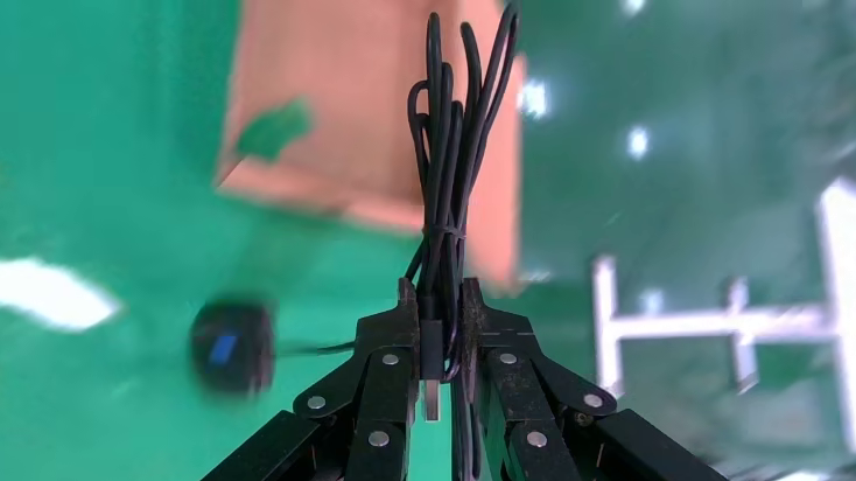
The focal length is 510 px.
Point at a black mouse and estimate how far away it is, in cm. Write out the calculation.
Position in the image: (231, 326)
Edges: (232, 300), (232, 392)
Size in the image = 392 - 300 = 92 px
Physical size: about 6.8 cm
Depth = focal length * physical size / size in the image = 510 * 6.8 / 92 = 37.7 cm
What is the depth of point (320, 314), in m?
0.42
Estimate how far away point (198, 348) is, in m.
0.36
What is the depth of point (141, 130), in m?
0.35
